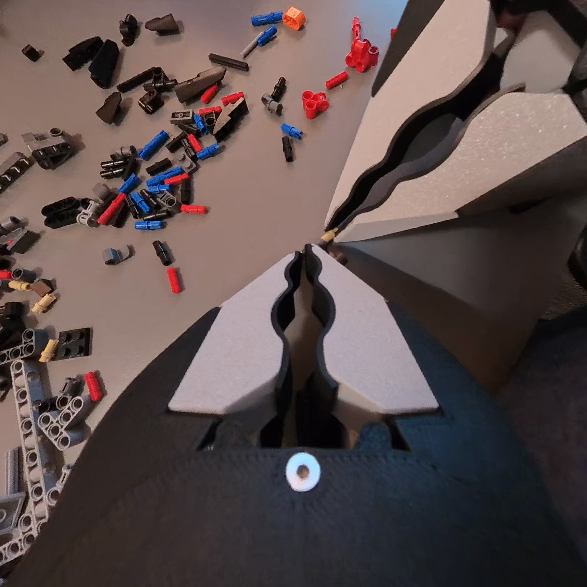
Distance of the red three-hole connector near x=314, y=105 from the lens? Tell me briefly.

Estimated at 0.17 m.

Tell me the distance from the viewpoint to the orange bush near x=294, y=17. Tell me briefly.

I'd estimate 0.18 m.

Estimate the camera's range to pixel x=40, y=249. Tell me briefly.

It's roughly 0.18 m from the lens.

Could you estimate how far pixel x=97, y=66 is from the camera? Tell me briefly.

I'd say 0.19 m.

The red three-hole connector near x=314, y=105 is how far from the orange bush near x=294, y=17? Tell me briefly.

It comes to 0.08 m.

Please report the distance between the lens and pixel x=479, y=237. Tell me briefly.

Approximately 0.15 m.

